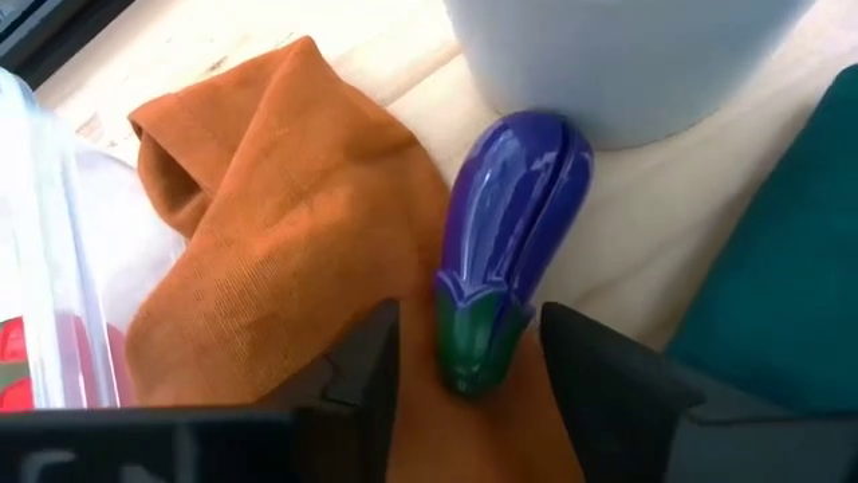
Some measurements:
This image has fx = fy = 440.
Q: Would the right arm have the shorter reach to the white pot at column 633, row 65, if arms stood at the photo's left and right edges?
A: yes
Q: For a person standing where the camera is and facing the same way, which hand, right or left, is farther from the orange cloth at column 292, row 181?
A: right
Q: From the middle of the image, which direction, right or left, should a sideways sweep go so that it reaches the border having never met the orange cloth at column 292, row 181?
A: right
